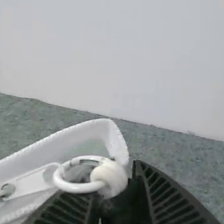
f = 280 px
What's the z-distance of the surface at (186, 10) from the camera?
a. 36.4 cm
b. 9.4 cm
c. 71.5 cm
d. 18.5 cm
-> a.
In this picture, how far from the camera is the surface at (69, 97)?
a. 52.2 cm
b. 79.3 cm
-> a.
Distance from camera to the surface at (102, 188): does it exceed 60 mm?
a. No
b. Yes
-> b.
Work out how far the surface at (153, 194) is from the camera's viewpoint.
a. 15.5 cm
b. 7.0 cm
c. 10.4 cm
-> c.
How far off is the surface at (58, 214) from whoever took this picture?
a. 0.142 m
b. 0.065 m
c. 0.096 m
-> c.
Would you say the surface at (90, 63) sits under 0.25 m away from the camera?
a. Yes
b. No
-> b.
